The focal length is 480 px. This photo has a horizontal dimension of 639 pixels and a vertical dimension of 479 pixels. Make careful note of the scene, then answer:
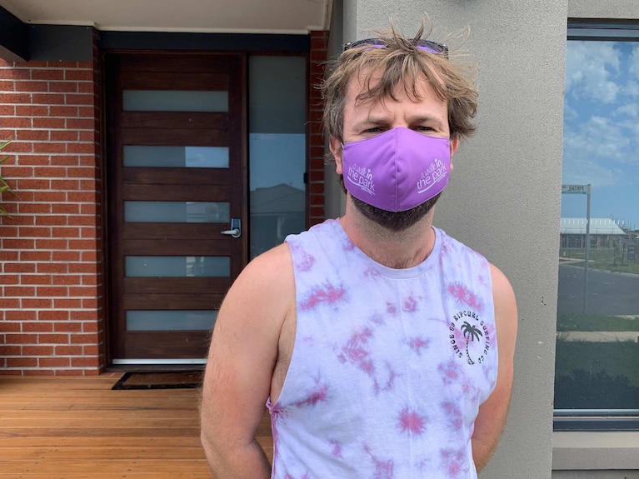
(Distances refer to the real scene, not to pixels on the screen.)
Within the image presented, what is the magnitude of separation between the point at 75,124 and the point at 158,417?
232 centimetres

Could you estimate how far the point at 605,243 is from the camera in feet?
8.39

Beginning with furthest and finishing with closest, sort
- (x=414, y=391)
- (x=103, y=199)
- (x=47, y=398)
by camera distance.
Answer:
1. (x=103, y=199)
2. (x=47, y=398)
3. (x=414, y=391)

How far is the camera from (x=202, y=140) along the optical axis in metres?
4.05

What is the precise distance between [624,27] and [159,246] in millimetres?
3517

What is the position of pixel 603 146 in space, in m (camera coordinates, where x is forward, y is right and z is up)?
(2.56, 1.52, 0.50)

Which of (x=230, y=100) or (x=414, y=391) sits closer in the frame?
(x=414, y=391)

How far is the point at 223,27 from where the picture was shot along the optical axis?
3.87m

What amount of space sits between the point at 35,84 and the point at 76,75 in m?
0.32

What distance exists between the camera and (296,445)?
972 mm

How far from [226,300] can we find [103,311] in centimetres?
339

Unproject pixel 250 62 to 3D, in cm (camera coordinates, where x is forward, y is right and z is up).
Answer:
(404, -58, 148)

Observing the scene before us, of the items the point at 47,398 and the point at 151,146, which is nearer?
the point at 47,398

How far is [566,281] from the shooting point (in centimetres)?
254

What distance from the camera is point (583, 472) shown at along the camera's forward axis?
2.33 m

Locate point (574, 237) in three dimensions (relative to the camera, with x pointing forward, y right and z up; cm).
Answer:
(256, 136, 1)

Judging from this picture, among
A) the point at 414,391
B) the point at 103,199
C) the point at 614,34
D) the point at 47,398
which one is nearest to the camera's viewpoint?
the point at 414,391

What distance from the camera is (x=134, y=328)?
4125mm

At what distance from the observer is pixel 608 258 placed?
2556mm

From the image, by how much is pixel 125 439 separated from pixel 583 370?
8.40 ft

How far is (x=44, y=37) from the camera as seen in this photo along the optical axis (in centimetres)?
376

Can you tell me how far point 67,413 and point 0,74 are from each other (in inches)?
103

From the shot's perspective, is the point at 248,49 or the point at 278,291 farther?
the point at 248,49
